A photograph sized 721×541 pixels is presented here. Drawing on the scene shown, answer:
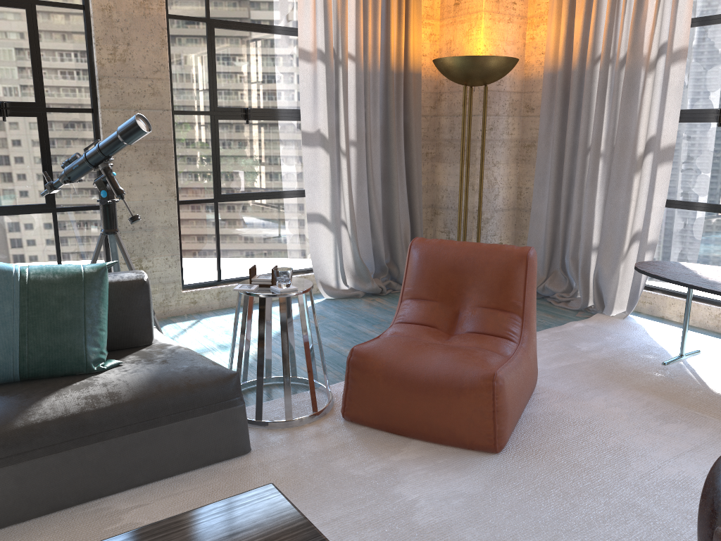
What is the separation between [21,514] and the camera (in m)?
2.13

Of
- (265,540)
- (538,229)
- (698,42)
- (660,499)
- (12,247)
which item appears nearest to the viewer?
(265,540)

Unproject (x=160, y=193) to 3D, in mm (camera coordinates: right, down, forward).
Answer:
(-1378, -532, 4309)

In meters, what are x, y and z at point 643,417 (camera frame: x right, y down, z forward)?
(1.34, 0.69, 2.95)

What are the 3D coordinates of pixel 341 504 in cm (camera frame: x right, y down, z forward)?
(-7, 84, 225)

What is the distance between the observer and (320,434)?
9.08ft

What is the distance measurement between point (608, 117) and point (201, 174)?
117 inches

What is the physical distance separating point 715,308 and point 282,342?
3.11 metres

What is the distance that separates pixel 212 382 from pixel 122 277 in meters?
0.68

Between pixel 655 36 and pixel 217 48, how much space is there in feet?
9.75

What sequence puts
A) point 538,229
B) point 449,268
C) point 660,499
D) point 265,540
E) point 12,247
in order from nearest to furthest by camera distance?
point 265,540
point 660,499
point 449,268
point 12,247
point 538,229

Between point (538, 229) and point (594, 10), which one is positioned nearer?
point (594, 10)

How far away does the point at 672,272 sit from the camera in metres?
3.60

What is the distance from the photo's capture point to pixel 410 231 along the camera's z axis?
536 cm

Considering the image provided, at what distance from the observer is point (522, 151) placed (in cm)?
546

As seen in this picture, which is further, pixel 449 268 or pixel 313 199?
pixel 313 199

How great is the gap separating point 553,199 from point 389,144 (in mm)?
1375

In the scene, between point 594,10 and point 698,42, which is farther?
point 594,10

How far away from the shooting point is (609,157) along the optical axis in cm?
449

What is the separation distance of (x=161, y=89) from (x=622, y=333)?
350cm

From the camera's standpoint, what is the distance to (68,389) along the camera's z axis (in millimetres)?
2293

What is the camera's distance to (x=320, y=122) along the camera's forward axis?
15.6ft

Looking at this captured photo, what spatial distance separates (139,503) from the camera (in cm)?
225
